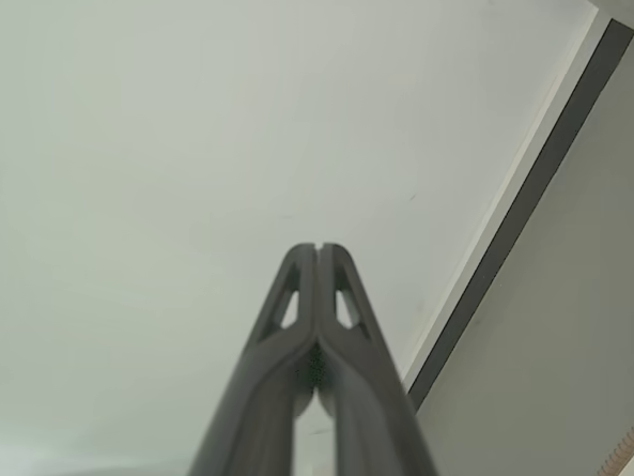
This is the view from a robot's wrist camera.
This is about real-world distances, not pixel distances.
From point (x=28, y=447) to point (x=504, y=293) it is 0.923 metres.
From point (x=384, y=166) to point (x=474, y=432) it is 0.459 metres.
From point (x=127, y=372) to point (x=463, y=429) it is 0.582 metres.
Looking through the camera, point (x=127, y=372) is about 0.915 metres away.
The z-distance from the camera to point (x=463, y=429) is 0.872 metres.
